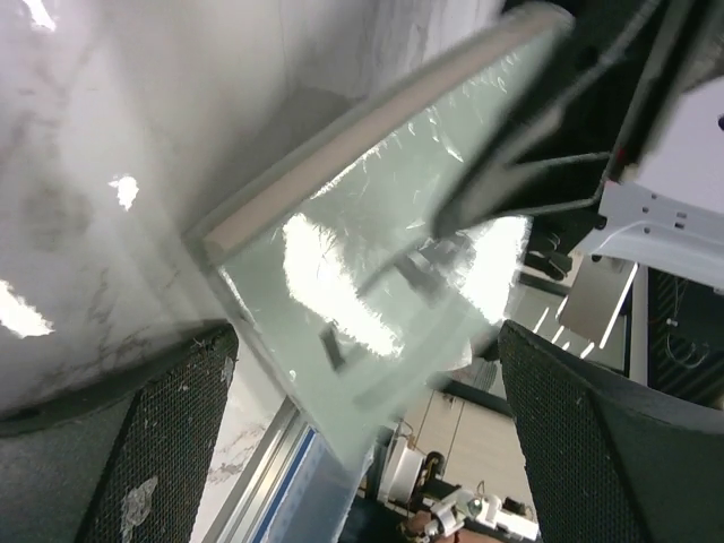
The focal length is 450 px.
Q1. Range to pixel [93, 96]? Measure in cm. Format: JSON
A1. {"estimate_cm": 7.7}

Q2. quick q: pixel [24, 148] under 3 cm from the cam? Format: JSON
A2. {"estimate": false}

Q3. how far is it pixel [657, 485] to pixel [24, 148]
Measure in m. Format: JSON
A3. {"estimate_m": 0.111}

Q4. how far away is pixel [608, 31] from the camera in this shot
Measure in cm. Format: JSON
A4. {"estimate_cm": 14.3}

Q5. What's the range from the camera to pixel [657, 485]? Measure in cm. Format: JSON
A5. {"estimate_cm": 6.7}

